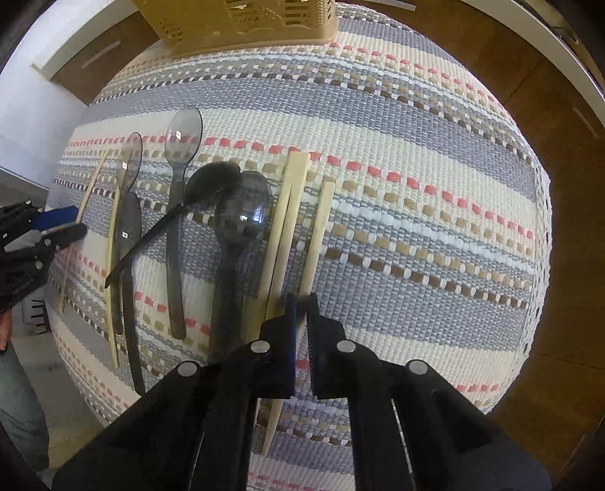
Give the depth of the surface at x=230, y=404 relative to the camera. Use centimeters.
~5.0 centimeters

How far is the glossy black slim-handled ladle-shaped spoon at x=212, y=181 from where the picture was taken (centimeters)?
~13.2 centimeters

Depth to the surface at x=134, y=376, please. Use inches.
~5.3 inches

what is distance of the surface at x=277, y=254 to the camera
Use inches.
~5.3 inches

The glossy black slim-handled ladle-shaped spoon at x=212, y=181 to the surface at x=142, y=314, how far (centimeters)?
~11.3 centimeters

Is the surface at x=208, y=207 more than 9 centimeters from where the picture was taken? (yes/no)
yes

